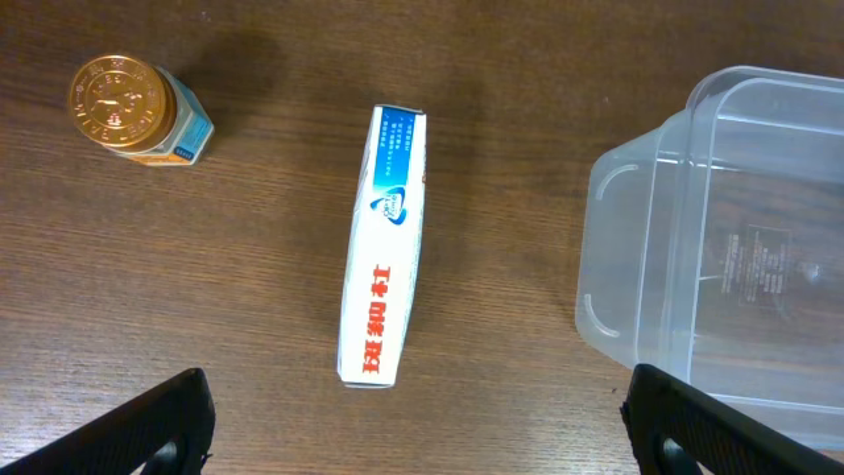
**Measure the box at <385, 239> for me, longest side. [cm] Format: JSON**
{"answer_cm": 12.2}

**What width must the gripper clear to close on the box at <385, 239>? [cm] Format: JSON**
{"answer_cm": 3.0}

**depth of the box at <385, 239>
[cm] Format: JSON**
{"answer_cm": 18.7}

